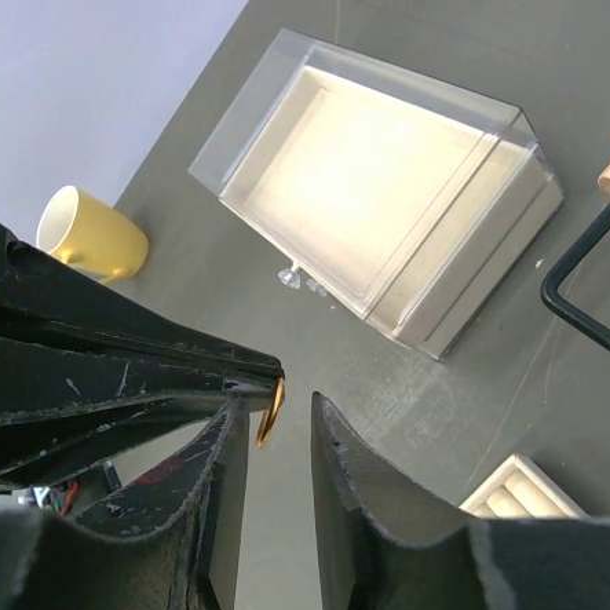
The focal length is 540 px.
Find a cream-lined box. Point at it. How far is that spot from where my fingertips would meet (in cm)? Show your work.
Where the fingertips would meet: pixel (279, 408), depth ~ 14.9 cm
Cream-lined box: pixel (401, 185), depth ~ 37.6 cm
Forward = object depth - fingertip depth = 37.6 - 14.9 = 22.7 cm
Right of the fingertips ~ 7.9 cm
Down from the fingertips ~ -12.5 cm
Total distance = sqrt(forward**2 + right**2 + down**2) = sqrt(22.7**2 + 7.9**2 + (-12.5)**2) = 27.1 cm
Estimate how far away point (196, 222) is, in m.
0.596
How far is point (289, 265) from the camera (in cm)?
48.9
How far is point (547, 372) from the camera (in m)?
0.327
